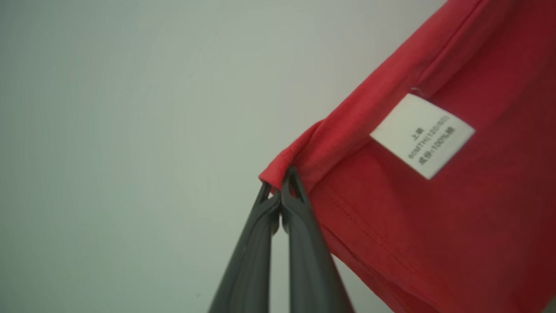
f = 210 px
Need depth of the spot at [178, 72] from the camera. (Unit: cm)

35.7 cm

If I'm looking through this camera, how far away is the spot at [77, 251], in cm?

35.1 cm

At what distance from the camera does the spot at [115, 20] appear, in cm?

34.6 cm

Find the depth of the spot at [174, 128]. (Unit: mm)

360 mm

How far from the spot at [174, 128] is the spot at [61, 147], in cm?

19.7 cm

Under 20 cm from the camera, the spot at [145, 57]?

No

